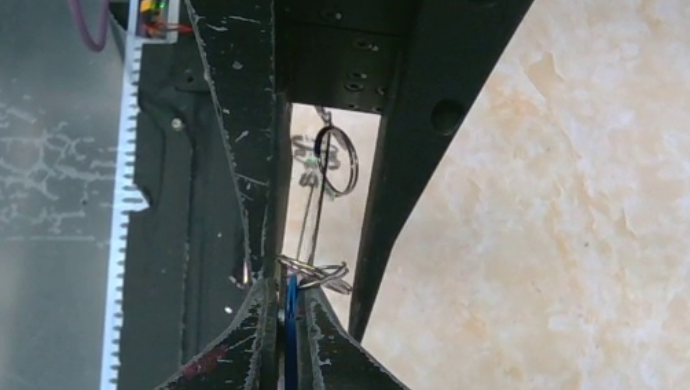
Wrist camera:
From this vantage point, how far off is the spot at (293,287)?
Answer: 13.6cm.
Give me the depth of the spot at (121,36).
Answer: About 53.5cm from the camera.
Say the depth of the spot at (605,260).
Answer: That's 51.0cm.
How much distance lies between the spot at (293,287) and the spot at (605,260), point to point?
Answer: Close to 44.0cm.
In this picture, how far from the camera is the spot at (457,186)?
Answer: 51.9cm from the camera.
How far into the scene is the spot at (606,195), counting from the camera?
Answer: That's 52.0cm.
How far back from the lens is the spot at (77,278)?
Answer: Roughly 49.2cm from the viewpoint.
